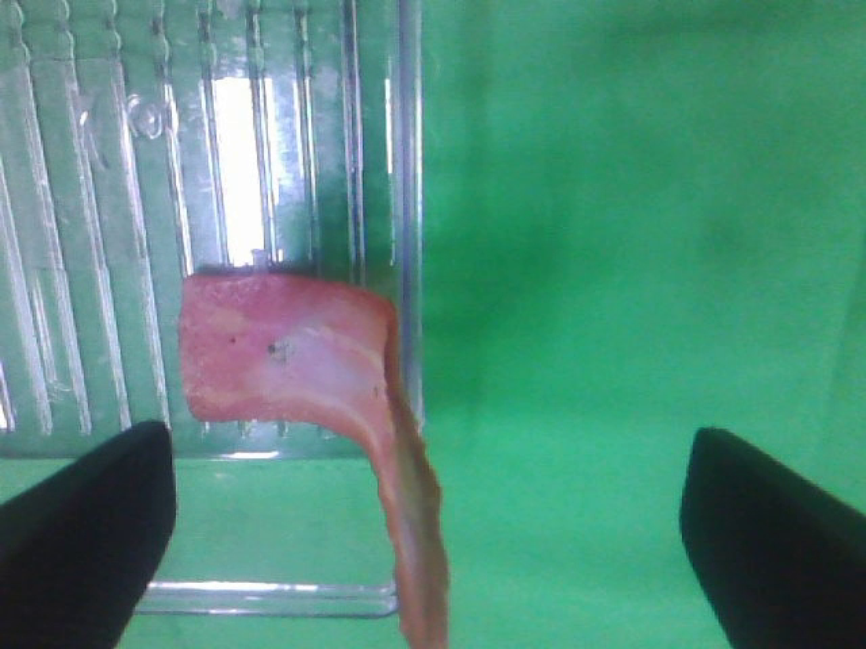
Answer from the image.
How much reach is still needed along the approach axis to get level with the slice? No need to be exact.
6 cm
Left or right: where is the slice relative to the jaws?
Left
